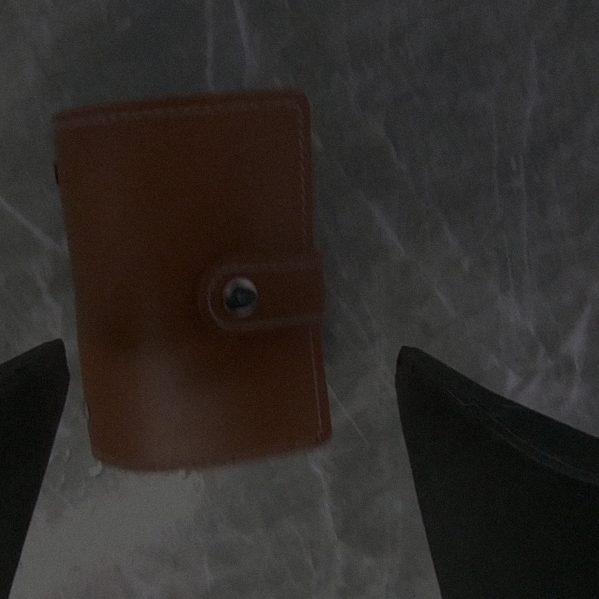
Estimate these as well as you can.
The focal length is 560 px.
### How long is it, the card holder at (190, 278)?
10.2 centimetres

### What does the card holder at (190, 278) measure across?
7.1 centimetres

